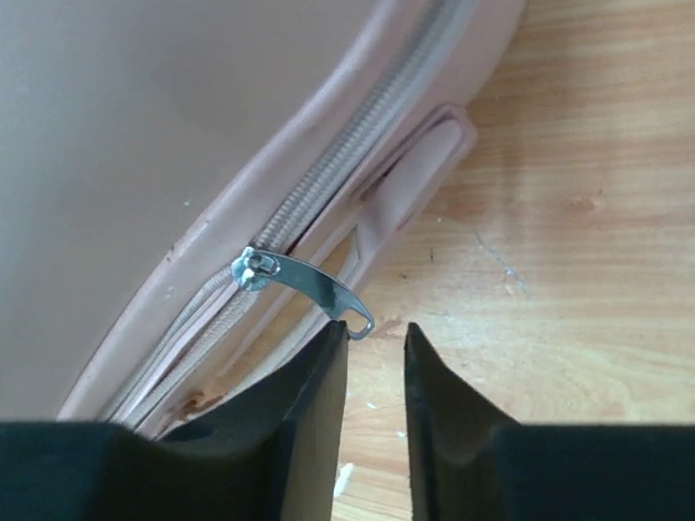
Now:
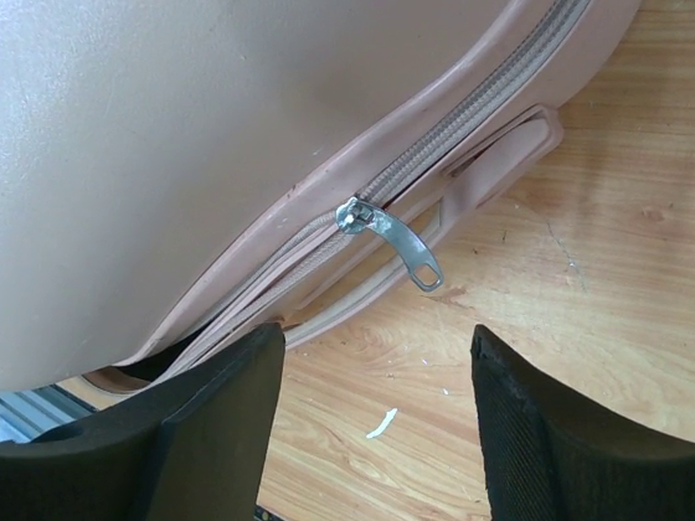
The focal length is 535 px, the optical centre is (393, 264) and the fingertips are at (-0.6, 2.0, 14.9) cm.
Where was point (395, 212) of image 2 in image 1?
[302, 254]
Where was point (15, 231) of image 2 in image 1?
out of view
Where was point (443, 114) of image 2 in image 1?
[337, 130]
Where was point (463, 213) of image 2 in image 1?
[383, 240]
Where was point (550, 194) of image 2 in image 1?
[472, 200]
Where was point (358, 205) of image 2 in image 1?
[255, 255]
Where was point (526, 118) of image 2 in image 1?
[435, 121]
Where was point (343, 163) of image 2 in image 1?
[226, 208]
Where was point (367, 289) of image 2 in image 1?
[295, 340]
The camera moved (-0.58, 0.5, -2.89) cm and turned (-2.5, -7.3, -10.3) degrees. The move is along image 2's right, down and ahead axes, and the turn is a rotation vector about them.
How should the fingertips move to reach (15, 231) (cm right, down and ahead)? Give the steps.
Match in image 1: out of view, so can't triangulate
Depth ≈ 13.4 cm
Right of the camera ≈ -9.6 cm
Down from the camera ≈ -0.9 cm
Offset = (right, down, depth) - fingertips = (-9.6, -0.9, 13.4) - (-0.6, 2.0, 14.9) = (-9.0, -2.9, -1.5) cm
Between the fingers? no
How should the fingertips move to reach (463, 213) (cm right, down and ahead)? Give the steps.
Match in image 1: (383, 240)
Lens distortion: small
Corrected for the turn = (383, 240) rotated by (2.5, 7.3, 10.3) degrees = (458, 221)
Shift in y = 221 - 213 = 8 px, too small to triangulate
Depth ≈ 20.9 cm
Right of the camera = (x - centre x) × depth / focal length = (463 - 393) × 20.9 / 535 = 2.7 cm
Down from the camera = (y - centre y) × depth / focal length = (213 - 264) × 20.9 / 535 = -2.0 cm
Offset = (right, down, depth) - fingertips = (2.7, -2.0, 20.9) - (-0.6, 2.0, 14.9) = (3.3, -4.0, 6.0) cm
Between the fingers? no
